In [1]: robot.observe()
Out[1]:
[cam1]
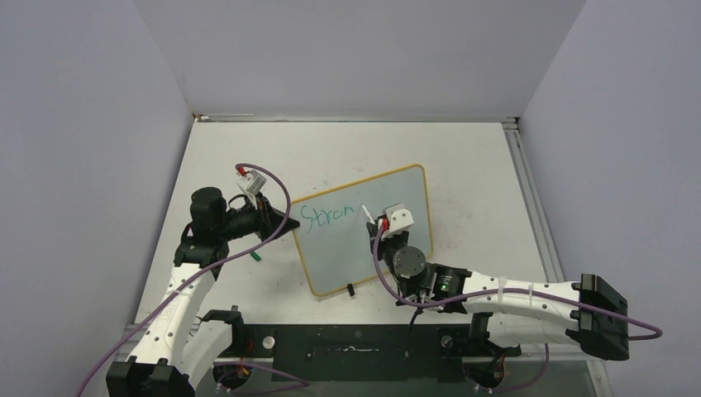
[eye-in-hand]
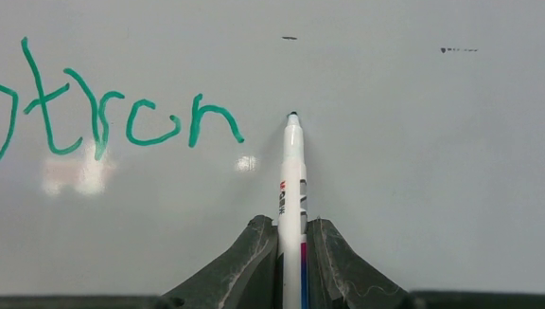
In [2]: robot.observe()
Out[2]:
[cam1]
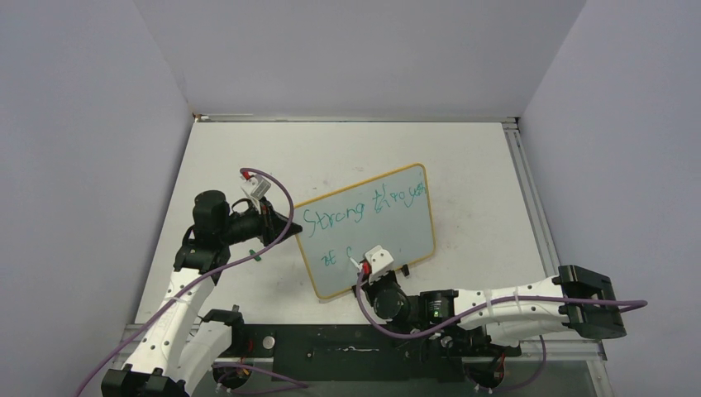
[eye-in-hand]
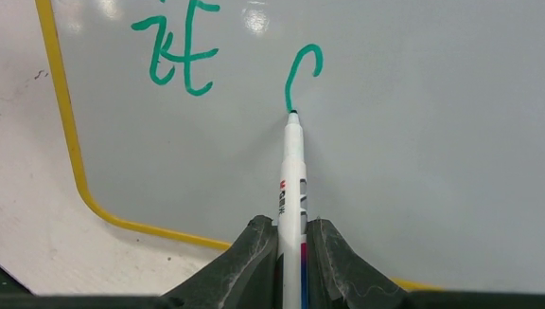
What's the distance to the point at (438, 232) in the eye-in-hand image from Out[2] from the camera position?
Looks like 193 millimetres.
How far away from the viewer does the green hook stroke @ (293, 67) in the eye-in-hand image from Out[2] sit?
Close to 167 millimetres.
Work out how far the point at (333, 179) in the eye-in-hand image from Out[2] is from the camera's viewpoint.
191 millimetres or so.
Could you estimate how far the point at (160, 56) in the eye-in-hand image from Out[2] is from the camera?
That's 177 millimetres.
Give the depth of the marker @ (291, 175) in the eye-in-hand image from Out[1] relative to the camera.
That's 146 millimetres.
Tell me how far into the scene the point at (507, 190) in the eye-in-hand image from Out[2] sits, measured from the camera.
Roughly 174 millimetres from the viewpoint.
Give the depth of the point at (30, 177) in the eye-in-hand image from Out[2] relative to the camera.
Close to 273 millimetres.
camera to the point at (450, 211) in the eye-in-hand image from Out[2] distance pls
Looks like 186 millimetres.
